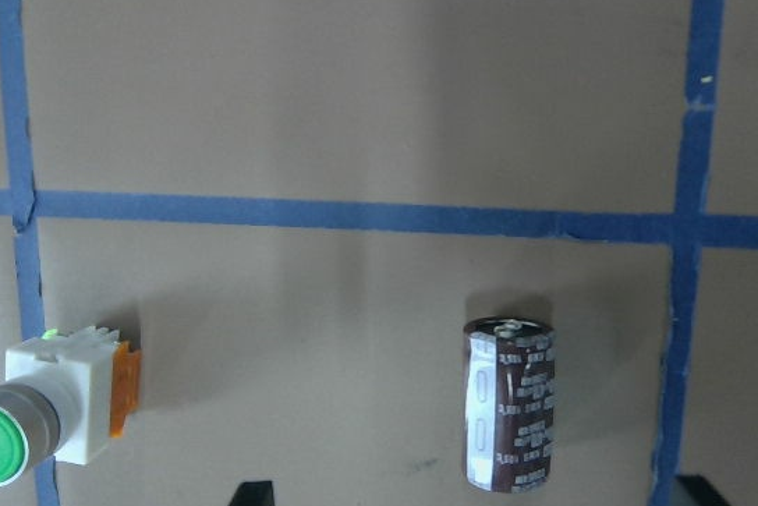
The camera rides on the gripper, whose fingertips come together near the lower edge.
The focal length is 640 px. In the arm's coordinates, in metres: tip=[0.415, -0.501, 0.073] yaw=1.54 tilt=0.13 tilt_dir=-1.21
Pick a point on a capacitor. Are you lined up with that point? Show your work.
Capacitor: pixel (510, 350)
Where the gripper would land: (472, 422)
Gap right in the image ≈ 0.011 m
Gap up in the image ≈ 0.023 m
Image right, in the arm's axes = (cos(yaw), sin(yaw)) = (cos(1.54), sin(1.54)) = (0.031, 1.000)
Image up, in the arm's axes = (-sin(yaw), cos(yaw)) = (-1.000, 0.031)
Move = gap right × image right + gap up × image up = 0.011 × (0.031, 1.000) + 0.023 × (-1.000, 0.031) = (-0.023, 0.012) m
Goal = tip + move = (0.415, -0.501) + (-0.023, 0.012) = (0.392, -0.489) m
Distance to move = √((-0.023)² + 0.012²) = 0.026 m
Lined up (within 0.02 m)? 0.026 ≥ 0.02, so no
